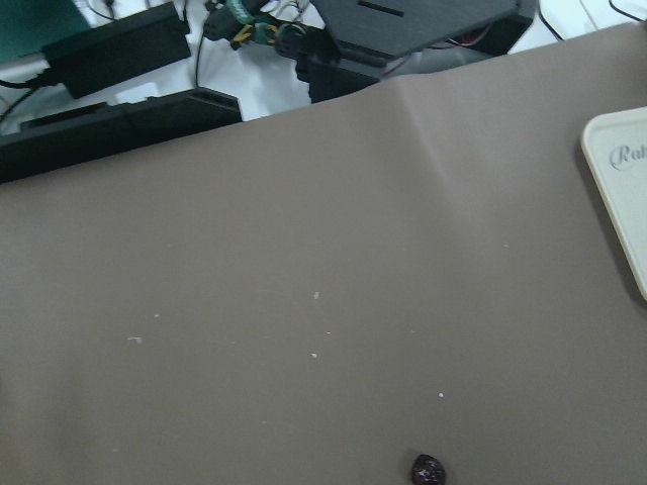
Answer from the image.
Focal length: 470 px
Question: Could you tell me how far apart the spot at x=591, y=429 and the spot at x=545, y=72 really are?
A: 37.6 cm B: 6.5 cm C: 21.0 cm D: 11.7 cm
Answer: A

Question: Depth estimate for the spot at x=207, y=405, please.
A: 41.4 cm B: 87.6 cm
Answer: A

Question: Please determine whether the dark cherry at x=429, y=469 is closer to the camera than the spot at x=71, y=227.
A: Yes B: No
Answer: A

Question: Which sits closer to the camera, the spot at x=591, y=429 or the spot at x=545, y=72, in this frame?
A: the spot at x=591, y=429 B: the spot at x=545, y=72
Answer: A

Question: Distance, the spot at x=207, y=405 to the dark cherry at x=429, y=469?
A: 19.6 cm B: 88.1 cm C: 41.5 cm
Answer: A

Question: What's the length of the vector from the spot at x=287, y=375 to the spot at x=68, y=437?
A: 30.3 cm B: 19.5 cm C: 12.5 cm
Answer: B

